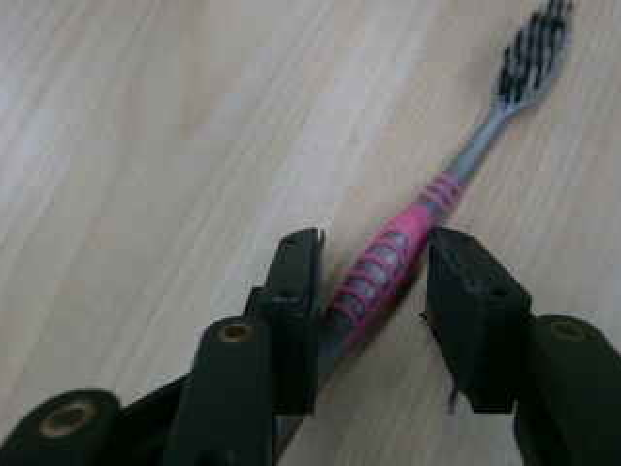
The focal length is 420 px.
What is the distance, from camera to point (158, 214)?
12.6 cm

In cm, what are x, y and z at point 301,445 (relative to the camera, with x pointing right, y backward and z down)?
(-0.2, -10.8, 5.5)

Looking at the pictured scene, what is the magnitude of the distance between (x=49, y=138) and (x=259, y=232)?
0.243ft

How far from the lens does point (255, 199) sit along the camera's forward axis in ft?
0.40

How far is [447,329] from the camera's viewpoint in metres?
0.08

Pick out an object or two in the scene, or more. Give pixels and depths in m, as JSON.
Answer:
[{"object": "toothbrush", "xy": [472, 162], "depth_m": 0.115}]

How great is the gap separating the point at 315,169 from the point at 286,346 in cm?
6.3

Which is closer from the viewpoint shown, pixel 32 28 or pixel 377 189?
pixel 377 189

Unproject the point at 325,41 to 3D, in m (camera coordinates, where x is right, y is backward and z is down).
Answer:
(0.005, -0.130, -0.059)

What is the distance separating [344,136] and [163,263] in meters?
0.06

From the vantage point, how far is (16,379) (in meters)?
0.12

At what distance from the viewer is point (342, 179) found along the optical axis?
0.12 m

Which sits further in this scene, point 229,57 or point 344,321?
point 229,57

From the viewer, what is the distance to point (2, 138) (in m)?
0.14

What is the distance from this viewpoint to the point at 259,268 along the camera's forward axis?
0.389 ft

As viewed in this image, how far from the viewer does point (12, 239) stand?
131mm

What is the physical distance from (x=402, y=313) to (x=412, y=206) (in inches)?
1.13

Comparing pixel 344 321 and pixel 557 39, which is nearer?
pixel 344 321
